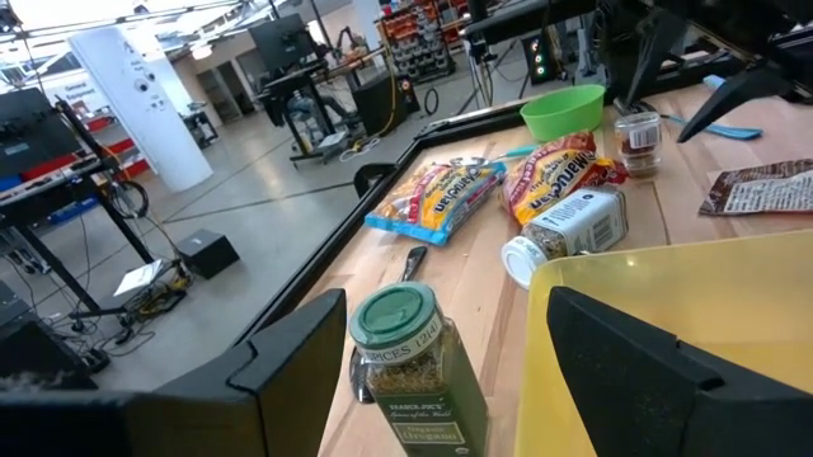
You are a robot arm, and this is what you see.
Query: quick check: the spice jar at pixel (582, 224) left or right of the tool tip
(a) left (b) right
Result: b
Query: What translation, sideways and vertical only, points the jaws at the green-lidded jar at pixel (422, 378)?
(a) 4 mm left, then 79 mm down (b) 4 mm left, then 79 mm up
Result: a
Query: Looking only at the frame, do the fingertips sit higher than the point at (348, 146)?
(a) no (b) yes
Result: a
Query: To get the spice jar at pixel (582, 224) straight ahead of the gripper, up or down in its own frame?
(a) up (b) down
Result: b
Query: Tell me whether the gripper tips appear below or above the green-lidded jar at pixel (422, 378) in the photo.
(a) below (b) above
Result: b
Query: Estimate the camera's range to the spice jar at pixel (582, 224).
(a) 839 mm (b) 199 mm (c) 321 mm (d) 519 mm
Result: c
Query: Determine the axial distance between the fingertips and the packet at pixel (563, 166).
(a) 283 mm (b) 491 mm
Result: a
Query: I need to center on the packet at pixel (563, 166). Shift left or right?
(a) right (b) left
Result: a
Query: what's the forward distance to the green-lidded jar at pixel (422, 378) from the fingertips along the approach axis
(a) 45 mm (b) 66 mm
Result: b
